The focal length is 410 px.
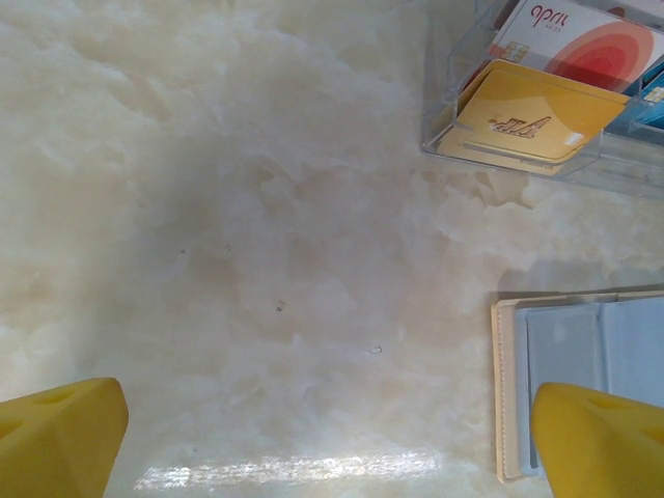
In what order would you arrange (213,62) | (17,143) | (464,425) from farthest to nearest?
(464,425), (213,62), (17,143)

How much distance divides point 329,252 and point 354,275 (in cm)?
1.8

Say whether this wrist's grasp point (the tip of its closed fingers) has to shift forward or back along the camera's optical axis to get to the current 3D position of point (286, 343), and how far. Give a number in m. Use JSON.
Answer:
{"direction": "forward", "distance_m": 0.111}

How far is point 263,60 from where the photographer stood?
209mm

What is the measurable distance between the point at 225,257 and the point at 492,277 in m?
0.155

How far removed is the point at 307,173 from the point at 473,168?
10.3 cm

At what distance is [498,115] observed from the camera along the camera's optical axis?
21.3 cm

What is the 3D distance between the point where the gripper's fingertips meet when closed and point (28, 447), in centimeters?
5.7

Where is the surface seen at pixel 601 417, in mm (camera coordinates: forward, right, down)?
(73, 50, 30)

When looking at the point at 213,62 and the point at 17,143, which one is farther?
the point at 213,62

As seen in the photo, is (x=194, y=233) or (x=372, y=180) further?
(x=372, y=180)

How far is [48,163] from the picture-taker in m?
0.178

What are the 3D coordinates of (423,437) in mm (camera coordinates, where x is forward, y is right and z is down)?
(224, 54, 102)

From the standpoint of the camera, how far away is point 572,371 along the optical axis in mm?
246

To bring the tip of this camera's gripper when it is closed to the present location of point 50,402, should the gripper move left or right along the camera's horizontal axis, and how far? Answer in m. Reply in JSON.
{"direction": "left", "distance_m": 0.055}

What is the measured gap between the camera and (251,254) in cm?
20.2

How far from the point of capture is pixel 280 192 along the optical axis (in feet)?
0.682

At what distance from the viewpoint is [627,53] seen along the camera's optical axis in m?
0.200

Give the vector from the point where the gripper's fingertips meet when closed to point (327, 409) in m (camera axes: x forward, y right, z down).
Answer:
(0.115, 0.000, 0.046)

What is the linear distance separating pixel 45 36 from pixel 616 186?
13.51 inches

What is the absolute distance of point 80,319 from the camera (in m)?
0.178

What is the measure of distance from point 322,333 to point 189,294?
6.9cm

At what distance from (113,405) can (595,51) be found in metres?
0.248

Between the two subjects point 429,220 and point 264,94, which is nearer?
point 264,94

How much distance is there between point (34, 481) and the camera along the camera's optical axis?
67 millimetres

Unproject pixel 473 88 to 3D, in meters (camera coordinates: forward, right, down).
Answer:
(0.201, 0.074, -0.081)

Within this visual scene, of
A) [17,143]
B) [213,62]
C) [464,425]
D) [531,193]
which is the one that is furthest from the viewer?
[531,193]
